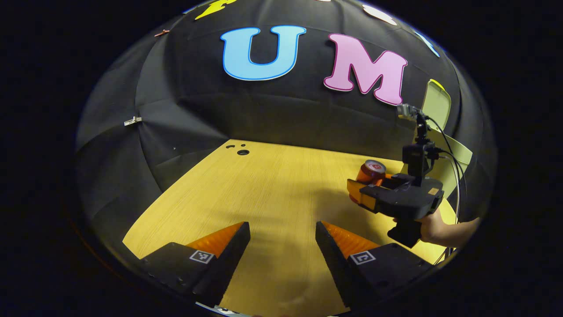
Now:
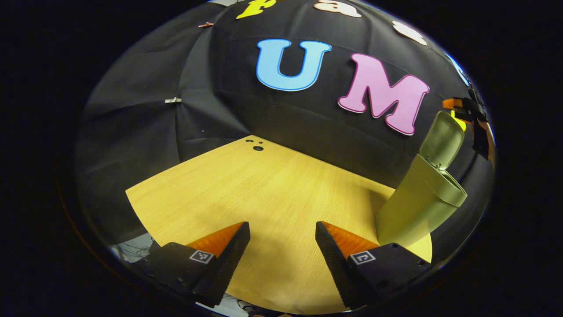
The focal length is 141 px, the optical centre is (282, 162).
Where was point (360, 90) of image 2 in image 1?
[345, 69]
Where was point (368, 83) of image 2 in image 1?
[351, 61]
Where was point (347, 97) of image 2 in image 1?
[332, 77]
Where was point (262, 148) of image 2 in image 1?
[247, 151]
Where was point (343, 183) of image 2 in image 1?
[348, 167]
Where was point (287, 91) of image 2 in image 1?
[265, 80]
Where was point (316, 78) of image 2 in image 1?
[295, 61]
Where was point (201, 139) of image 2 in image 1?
[175, 158]
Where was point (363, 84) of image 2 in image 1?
[346, 62]
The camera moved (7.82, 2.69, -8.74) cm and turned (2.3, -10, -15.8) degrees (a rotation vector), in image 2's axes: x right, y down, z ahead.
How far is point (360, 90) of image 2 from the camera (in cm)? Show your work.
In image 1: (345, 69)
Lens distortion: too large to triangulate
Depth ~ 41.9 cm
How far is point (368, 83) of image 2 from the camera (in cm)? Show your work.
In image 1: (351, 61)
Lens distortion: too large to triangulate
Depth ~ 38.6 cm
